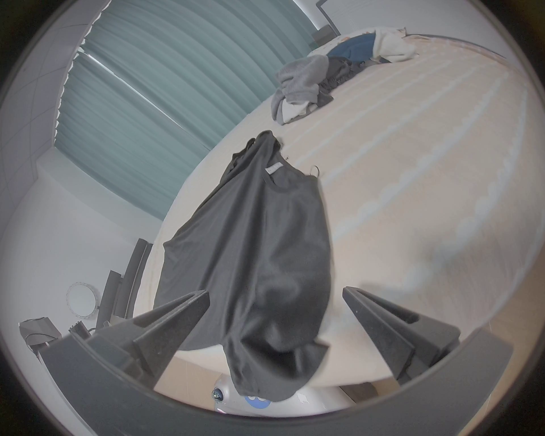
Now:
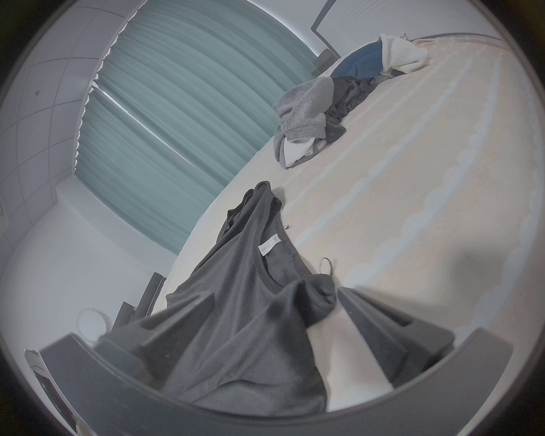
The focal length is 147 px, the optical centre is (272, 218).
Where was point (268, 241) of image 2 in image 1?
[272, 166]
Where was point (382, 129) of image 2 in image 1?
[358, 100]
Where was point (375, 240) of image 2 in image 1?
[343, 155]
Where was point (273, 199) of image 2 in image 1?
[275, 142]
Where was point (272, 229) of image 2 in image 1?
[274, 161]
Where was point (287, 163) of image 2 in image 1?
[284, 120]
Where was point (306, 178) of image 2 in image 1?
[300, 129]
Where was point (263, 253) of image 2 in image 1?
[270, 172]
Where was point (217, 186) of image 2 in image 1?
[203, 147]
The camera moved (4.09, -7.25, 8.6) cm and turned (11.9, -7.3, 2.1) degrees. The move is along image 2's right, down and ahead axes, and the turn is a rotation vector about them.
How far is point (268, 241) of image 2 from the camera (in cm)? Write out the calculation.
In image 1: (272, 166)
Lens distortion: small
Without the rotation = (272, 166) rotated by (-11.9, 7.3, -2.1) degrees = (289, 198)
Disparity in y = 198 - 241 = -43 px
Pixels from centre = 198 - 218 = -20 px
Depth = (focal length * move down - pixels from centre * move ahead) / disparity = (147 * (-7.25) - (-20) * 8.6) / (-43) = (-1065.75 - (-172)) / (-43) = -893.75 / (-43) = 20.8 cm
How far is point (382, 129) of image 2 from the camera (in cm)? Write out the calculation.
In image 1: (358, 100)
Lens distortion: too large to triangulate
Depth ~ 16.4 cm
